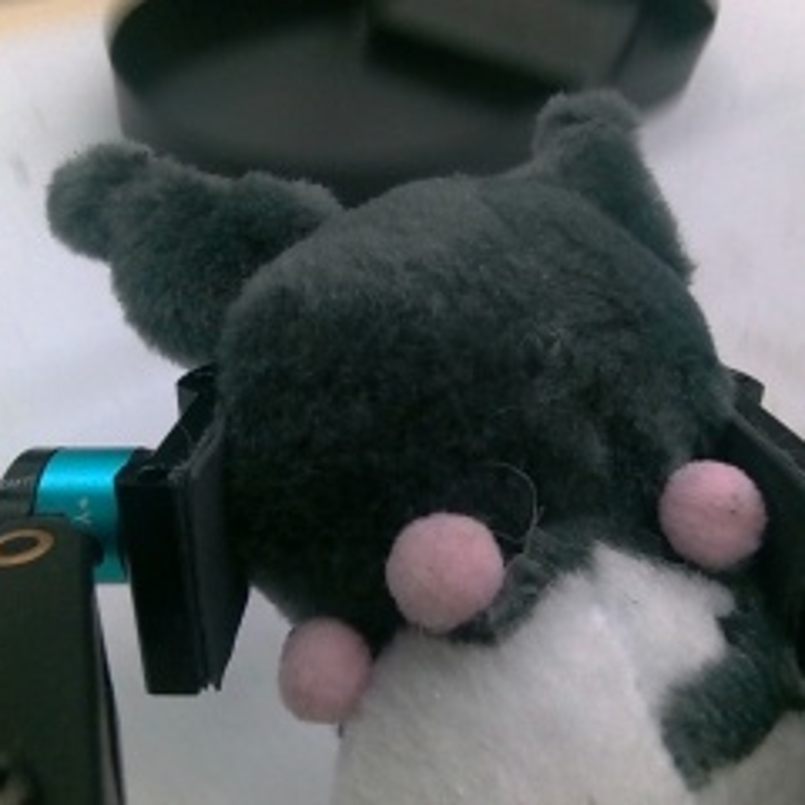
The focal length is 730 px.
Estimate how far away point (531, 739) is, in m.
0.07
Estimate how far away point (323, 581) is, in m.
0.08
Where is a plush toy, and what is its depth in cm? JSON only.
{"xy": [498, 528], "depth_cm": 7.8}
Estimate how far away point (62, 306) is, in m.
0.22
